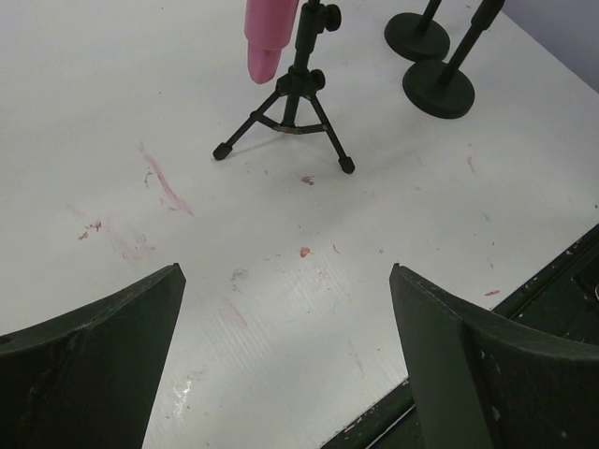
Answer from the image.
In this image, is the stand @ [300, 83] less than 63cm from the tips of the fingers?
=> yes
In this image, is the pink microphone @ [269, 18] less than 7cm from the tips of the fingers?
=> no
